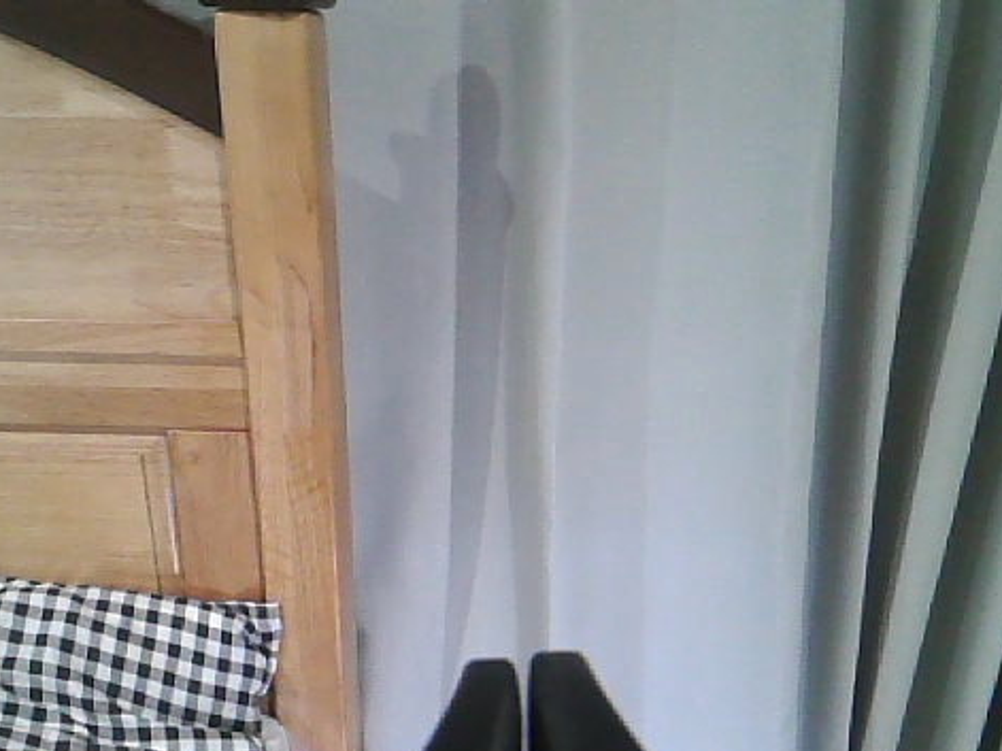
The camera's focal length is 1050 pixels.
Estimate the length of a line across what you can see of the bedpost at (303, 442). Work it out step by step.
Physical span ~ 6.9 cm
Opposite edges: (253, 445), (345, 441)
Span in pixels = sqrt((345 - 253)**2 + (445 - 441)**2) = 92 px
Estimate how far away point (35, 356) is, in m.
0.790
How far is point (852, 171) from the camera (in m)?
0.904
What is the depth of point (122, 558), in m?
0.851
